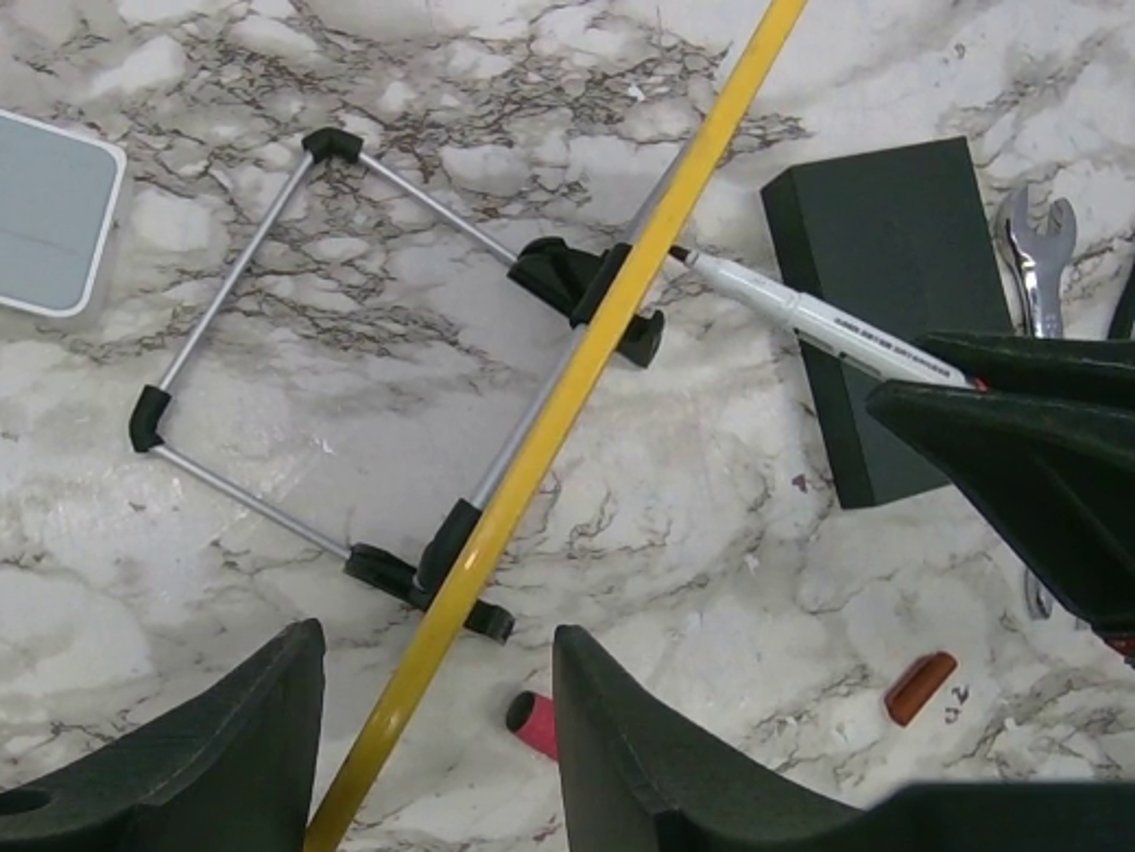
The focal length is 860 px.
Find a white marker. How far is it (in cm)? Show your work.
Location: (845, 337)
Edge pixels: (686, 258), (938, 384)
Span in pixels = √((938 − 686)² + (384 − 258)²) = 282 px
True span ≈ 6.9 cm
Distance from the camera = focal length × true span ÷ span in pixels = 860 × 6.9 ÷ 282 = 21.0 cm
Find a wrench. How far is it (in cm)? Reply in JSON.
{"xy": [1040, 256], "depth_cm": 43.3}
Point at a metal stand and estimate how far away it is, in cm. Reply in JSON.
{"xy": [559, 271], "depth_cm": 36.9}
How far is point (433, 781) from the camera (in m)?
0.359
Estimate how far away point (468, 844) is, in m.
0.361
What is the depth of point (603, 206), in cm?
38.5
